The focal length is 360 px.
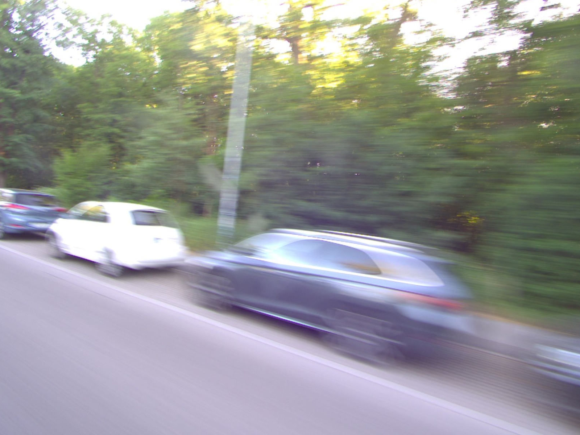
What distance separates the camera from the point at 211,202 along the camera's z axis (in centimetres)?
2104

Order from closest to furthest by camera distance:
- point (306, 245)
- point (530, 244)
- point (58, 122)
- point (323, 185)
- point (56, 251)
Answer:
point (306, 245)
point (530, 244)
point (56, 251)
point (323, 185)
point (58, 122)

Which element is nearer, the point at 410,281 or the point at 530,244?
the point at 410,281

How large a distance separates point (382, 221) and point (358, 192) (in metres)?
1.72

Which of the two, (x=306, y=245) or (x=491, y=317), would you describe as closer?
(x=306, y=245)

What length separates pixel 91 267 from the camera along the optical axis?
27.5 ft

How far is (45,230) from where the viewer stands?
11038mm

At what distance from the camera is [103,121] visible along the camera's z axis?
28.2 m

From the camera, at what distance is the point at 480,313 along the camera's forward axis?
7.62 meters

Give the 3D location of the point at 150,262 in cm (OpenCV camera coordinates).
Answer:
(-295, 93, 768)

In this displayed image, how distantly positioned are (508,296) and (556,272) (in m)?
1.40

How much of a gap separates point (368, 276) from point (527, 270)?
5.68 metres

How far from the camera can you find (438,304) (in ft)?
12.8

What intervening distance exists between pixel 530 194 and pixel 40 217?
43.4 ft

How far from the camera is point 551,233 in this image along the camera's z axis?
24.1 ft

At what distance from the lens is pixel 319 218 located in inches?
397

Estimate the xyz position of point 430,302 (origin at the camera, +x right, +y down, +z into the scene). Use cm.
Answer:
(160, 92, 399)

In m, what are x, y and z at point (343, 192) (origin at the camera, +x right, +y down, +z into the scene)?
(1.58, -0.71, 10.60)

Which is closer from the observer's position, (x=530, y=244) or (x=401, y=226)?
(x=530, y=244)

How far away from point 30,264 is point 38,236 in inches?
221

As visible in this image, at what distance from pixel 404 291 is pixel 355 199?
717 centimetres

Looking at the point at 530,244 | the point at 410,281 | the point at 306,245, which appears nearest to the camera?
the point at 410,281

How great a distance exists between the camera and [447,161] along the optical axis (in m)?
12.2
